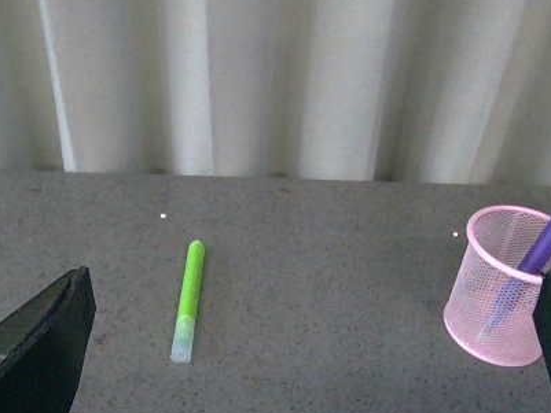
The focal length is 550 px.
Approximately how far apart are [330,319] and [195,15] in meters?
0.312

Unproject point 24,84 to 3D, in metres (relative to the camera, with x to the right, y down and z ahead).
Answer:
(-0.288, -0.140, 0.611)

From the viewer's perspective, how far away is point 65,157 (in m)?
0.626

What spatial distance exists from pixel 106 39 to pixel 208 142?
0.153m

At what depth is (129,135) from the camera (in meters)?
0.639

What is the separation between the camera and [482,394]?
412mm

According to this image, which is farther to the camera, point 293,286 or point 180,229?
point 180,229

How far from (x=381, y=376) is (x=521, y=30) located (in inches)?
14.61

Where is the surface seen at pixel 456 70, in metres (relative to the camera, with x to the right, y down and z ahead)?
(0.195, -0.147, 0.588)

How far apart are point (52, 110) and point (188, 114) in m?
0.155

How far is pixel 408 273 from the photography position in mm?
519

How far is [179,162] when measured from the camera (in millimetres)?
648

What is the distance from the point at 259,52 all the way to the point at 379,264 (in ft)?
0.815

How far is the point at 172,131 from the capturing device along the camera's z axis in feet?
2.067

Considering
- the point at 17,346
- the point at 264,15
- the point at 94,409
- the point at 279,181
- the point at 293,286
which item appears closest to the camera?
the point at 17,346

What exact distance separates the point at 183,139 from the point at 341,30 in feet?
0.699

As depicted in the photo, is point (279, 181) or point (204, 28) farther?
point (279, 181)

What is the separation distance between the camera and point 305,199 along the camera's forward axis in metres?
0.616

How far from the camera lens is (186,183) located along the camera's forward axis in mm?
632

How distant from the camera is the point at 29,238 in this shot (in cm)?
53.1

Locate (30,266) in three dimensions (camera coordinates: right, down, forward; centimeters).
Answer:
(-22.3, 5.5, 49.5)

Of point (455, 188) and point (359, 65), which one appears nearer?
point (359, 65)

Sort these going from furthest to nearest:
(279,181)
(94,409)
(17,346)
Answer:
(279,181), (94,409), (17,346)
